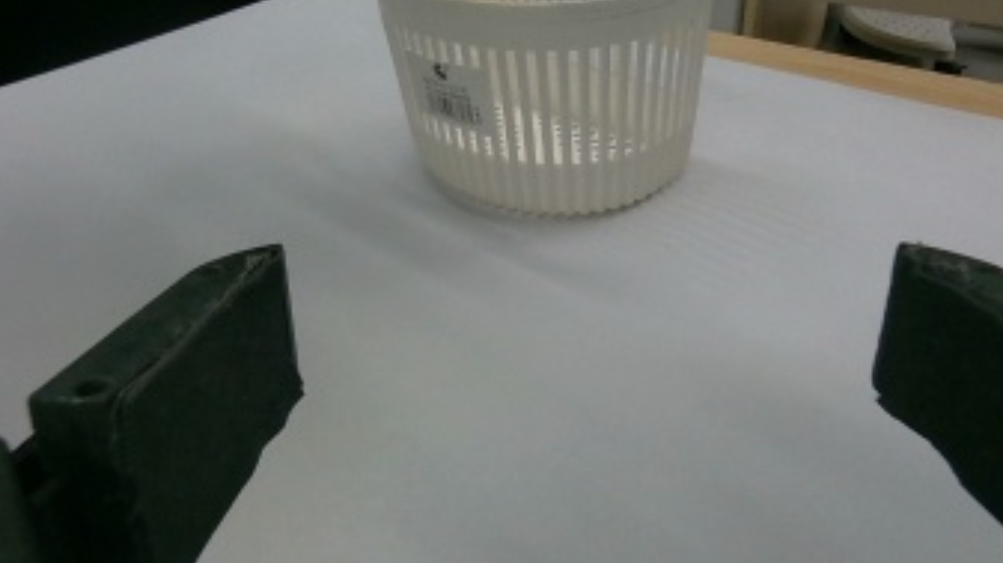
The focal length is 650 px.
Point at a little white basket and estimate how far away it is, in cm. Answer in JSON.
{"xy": [546, 16], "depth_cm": 23.6}
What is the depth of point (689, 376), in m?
0.221
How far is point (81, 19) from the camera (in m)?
0.857
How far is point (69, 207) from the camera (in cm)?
33.6
